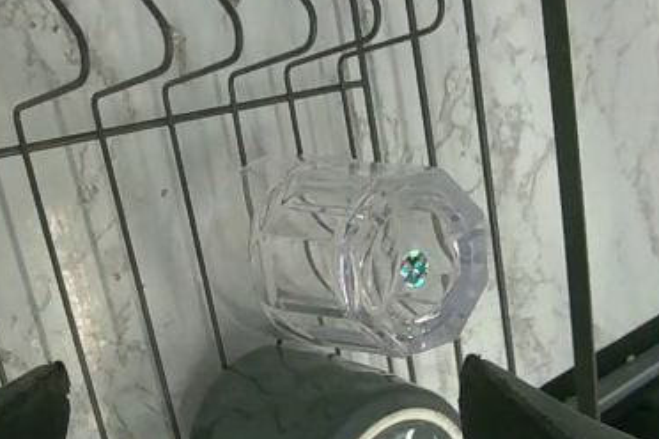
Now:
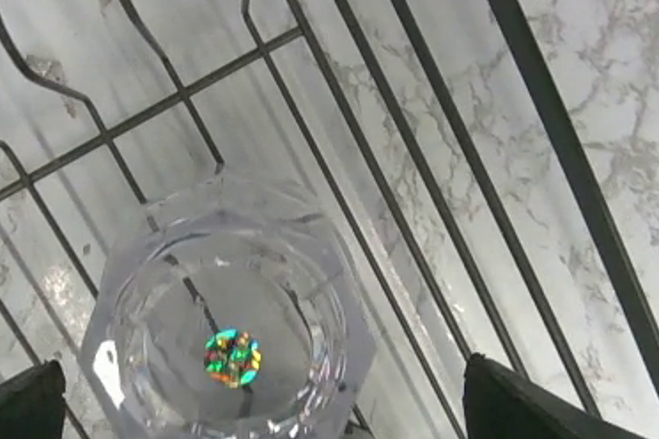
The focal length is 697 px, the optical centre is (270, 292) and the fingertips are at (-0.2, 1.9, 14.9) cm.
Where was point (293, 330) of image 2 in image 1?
[445, 254]
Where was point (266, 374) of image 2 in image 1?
[428, 280]
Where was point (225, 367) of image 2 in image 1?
[411, 272]
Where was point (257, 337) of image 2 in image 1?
[428, 255]
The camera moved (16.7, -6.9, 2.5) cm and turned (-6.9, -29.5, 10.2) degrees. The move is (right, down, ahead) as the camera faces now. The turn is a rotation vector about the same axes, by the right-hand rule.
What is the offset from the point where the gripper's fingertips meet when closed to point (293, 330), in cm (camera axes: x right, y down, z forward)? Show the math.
Same point in image 1: (445, 254)
Lens distortion: small
With the camera's turn undone = (445, 254) rotated by (6.9, 29.5, -10.2) degrees = (917, 58)
Parallax in x = 917 − 293 = 624 px
Pixels from centre = 917 − 270 = 647 px
Depth = (focal length × move right − pixels from centre × move ahead) / parallax = (697 × 16.7 − 647 × 2.5) / 624 = (11639.9 − 1617.5) / 624 = 10022.4 / 624 = 16.1 cm
Right of the camera = (x − centre x) × depth / focal length = (293 − 270) × 16.1 / 697 = 0.5 cm
Down from the camera = (y − centre y) × depth / focal length = (330 − 292) × 16.1 / 697 = 0.9 cm
Offset = (right, down, depth) − fingertips = (0.5, 0.9, 16.1) − (-0.2, 1.9, 14.9) = (0.7, -1.0, 1.2) cm
Would the fingertips close on that exact spot? maybe
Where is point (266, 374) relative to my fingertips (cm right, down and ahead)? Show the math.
Same point in image 1: (428, 280)
Lens distortion: small
With the camera's turn undone = (428, 280) rotated by (6.9, 29.5, -10.2) degrees = (892, 99)
Parallax in x = 892 − 266 = 626 px
Pixels from centre = 892 − 270 = 622 px
Depth = (focal length × move right − pixels from centre × move ahead) / parallax = (697 × 16.7 − 622 × 2.5) / 626 = (11639.9 − 1555) / 626 = 10084.9 / 626 = 16.1 cm
Right of the camera = (x − centre x) × depth / focal length = (266 − 270) × 16.1 / 697 = -0.1 cm
Down from the camera = (y − centre y) × depth / focal length = (374 − 292) × 16.1 / 697 = 1.9 cm
Offset = (right, down, depth) − fingertips = (-0.1, 1.9, 16.1) − (-0.2, 1.9, 14.9) = (0.1, 0.0, 1.2) cm
Would the fingertips close on that exact spot? maybe
